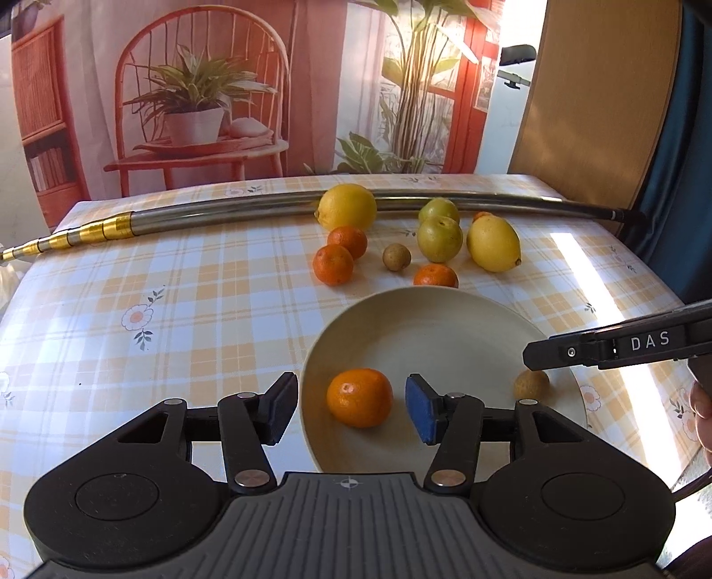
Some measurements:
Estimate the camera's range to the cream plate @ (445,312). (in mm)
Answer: 265
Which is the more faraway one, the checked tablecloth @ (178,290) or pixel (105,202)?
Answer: pixel (105,202)
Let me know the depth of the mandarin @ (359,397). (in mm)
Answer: 180
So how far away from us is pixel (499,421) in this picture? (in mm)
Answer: 91
